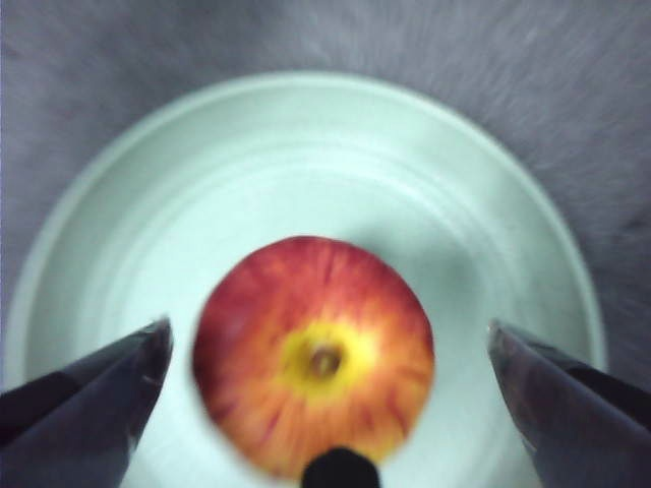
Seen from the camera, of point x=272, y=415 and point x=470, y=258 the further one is point x=470, y=258.
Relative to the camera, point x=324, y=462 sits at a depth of 88 millimeters.
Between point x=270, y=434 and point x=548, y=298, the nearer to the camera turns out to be point x=270, y=434.
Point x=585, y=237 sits 176 millimeters from the camera.
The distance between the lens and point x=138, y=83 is 199 millimeters.
